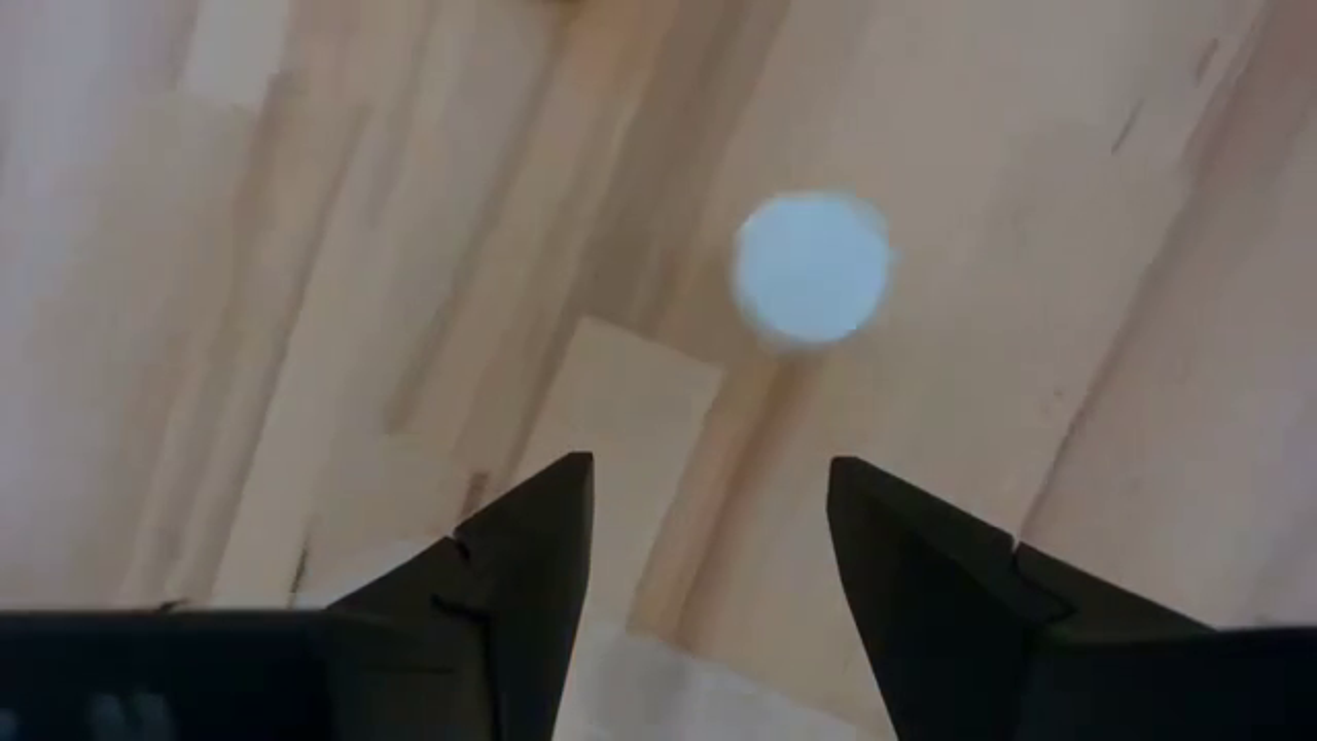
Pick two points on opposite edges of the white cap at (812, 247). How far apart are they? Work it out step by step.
True span ≈ 2.6 cm
Edge pixels: (812, 192), (812, 346)
Span in pixels = 346 − 192 = 154 px
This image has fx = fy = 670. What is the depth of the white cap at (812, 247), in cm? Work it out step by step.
Depth = focal length × true span / span in pixels = 670 × 2.6 / 154 = 11.3 cm
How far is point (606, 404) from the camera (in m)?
0.18
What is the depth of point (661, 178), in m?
0.17
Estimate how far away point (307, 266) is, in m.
0.17
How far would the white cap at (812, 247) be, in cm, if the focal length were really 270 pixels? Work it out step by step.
Depth = focal length × true span / span in pixels = 270 × 2.6 / 154 = 4.6 cm
